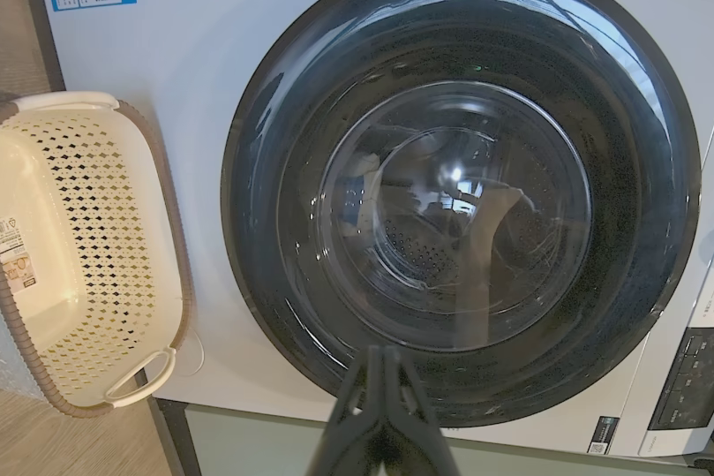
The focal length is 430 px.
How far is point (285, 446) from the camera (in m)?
0.650
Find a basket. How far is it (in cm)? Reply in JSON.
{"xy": [26, 191], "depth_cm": 46.5}
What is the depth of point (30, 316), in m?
0.478
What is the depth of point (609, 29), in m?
0.342
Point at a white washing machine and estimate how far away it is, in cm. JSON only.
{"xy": [500, 173], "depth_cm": 44.5}
